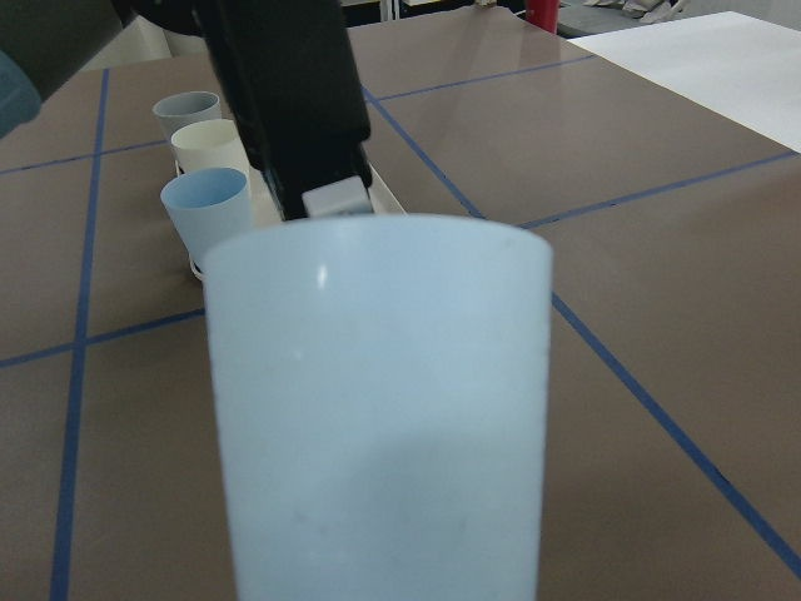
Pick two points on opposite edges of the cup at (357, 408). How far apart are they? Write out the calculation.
Physical size: about 8.1 cm
Edges: (215, 408), (546, 408)
Size in pixels = 546 - 215 = 331 px
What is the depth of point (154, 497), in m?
0.379
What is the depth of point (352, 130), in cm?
19.2
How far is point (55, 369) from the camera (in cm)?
47.5
